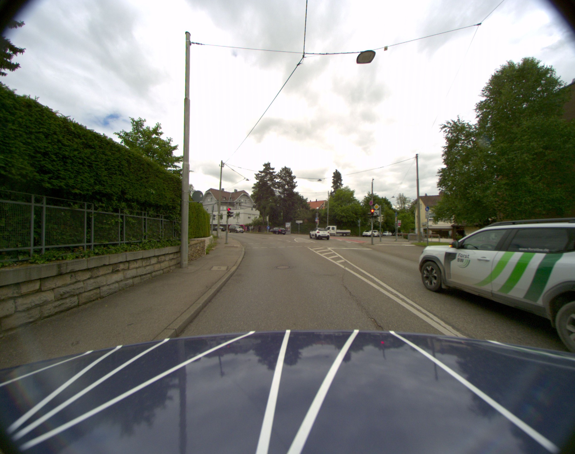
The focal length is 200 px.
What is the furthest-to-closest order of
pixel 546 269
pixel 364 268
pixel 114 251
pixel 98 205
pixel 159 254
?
pixel 364 268 → pixel 159 254 → pixel 114 251 → pixel 98 205 → pixel 546 269

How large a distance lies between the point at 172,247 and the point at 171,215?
3.61 feet

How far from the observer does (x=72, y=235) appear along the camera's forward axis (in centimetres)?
370

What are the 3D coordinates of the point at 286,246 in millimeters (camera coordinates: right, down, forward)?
(-141, 1435, 17210)

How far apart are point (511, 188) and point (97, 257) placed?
16270 millimetres

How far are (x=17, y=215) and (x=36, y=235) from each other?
40cm

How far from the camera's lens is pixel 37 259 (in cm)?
306

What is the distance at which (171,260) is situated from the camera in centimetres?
667

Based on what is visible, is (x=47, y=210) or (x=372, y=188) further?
(x=372, y=188)

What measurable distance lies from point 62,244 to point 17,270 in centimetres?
74

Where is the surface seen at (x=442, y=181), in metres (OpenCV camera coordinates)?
(10.46, -3.22, 13.72)

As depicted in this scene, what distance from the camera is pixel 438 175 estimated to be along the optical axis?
45.3 ft

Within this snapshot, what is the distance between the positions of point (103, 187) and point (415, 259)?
1272cm

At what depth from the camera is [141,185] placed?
5.18 m

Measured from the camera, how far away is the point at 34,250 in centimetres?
306

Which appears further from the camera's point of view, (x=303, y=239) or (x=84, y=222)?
(x=303, y=239)

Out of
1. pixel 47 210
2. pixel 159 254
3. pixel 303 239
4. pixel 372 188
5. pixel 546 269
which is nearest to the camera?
pixel 546 269

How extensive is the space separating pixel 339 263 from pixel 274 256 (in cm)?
397

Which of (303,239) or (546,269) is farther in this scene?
(303,239)

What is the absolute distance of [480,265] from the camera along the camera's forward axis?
354 cm

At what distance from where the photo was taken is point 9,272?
2.76 m

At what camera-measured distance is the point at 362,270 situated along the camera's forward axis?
755 cm

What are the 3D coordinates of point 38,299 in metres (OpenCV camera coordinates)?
(-3.64, 1.02, 2.94)
